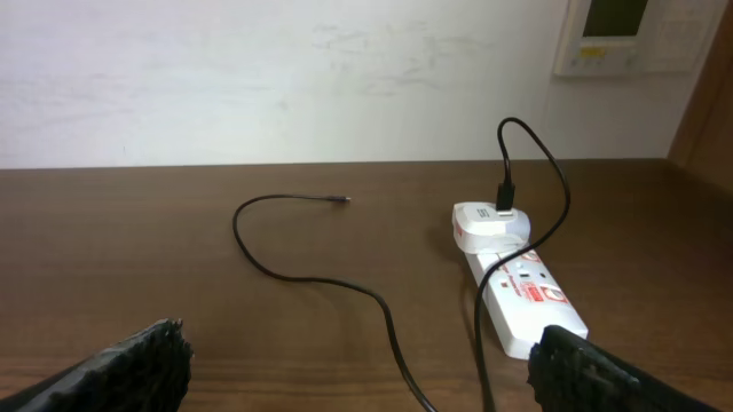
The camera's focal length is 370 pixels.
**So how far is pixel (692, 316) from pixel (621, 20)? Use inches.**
Roughly 16.5in.

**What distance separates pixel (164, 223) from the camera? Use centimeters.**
Roughly 46.3cm.

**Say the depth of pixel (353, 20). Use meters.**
Roughly 0.526m.

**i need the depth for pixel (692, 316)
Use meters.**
Roughly 0.329m.

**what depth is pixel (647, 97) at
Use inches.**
Roughly 23.4in.

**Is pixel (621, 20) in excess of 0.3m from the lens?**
Yes.

